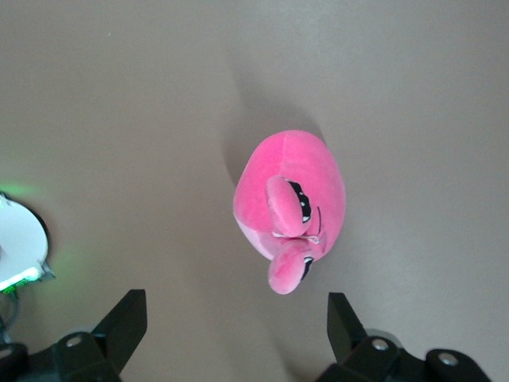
Judging by the image, how wide do you think the pink toy at pixel [289, 199] is, in mm? Reply in plain English. 137 mm
